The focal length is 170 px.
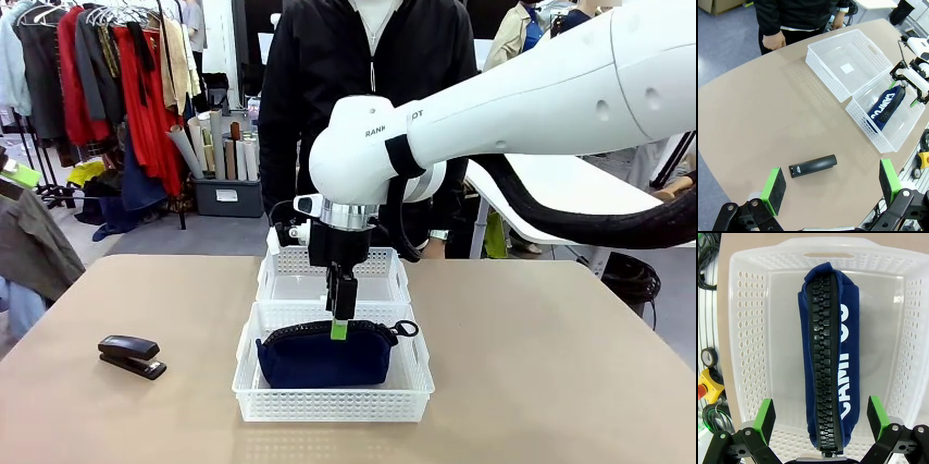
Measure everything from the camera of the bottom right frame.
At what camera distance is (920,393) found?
156mm

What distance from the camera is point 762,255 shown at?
16.5cm

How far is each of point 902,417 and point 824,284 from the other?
6.94 inches

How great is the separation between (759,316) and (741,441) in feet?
0.576

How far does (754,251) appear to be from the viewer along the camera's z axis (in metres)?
0.156

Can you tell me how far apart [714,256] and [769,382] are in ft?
1.238

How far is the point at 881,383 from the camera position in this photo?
23.5 centimetres

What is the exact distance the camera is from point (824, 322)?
0.459ft

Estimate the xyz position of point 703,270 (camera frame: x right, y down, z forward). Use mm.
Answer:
(-321, -226, 400)

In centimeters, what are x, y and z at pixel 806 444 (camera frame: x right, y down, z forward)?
(-1.1, 15.5, 25.5)

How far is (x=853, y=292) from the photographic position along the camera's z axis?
191mm

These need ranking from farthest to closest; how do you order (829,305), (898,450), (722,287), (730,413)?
1. (730,413)
2. (722,287)
3. (829,305)
4. (898,450)

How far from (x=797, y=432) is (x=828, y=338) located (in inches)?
8.25

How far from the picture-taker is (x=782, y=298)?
0.237 m

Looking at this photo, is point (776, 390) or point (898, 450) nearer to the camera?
point (898, 450)

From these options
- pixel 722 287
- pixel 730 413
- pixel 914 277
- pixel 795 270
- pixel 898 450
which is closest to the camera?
pixel 898 450

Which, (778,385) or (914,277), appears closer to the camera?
(914,277)

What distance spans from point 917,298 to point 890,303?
4.6 centimetres

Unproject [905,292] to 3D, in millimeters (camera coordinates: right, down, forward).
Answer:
(115, -71, 192)

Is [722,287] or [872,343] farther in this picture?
[722,287]

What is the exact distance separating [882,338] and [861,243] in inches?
5.05

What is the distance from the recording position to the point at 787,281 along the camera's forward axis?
8.99 inches

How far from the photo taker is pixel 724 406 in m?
0.486
